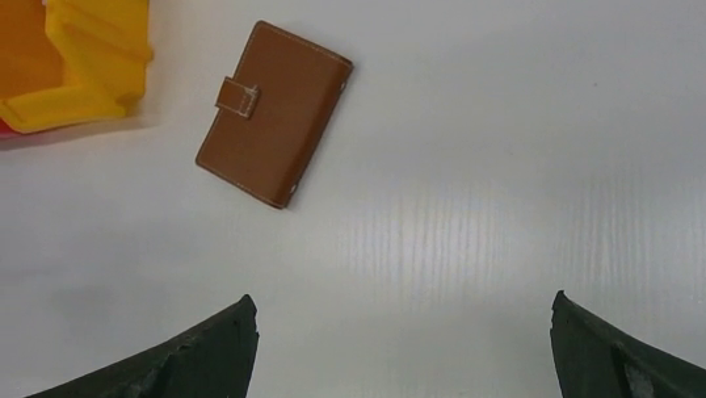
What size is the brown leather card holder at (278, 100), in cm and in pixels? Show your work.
True size ≈ 10.1 cm
Edge pixels: (235, 184), (305, 40)
Apparent size = √((305 − 235)² + (184 − 40)²) = 160 px
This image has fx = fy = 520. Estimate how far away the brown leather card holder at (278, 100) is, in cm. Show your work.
Distance from the camera = focal length × true size / apparent size = 520 × 10.1 / 160 = 32.8 cm
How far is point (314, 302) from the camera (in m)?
0.33
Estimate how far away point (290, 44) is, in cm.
32.3
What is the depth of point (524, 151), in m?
0.28
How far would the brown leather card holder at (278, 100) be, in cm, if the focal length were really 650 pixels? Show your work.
Distance from the camera = focal length × true size / apparent size = 650 × 10.1 / 160 = 41.0 cm
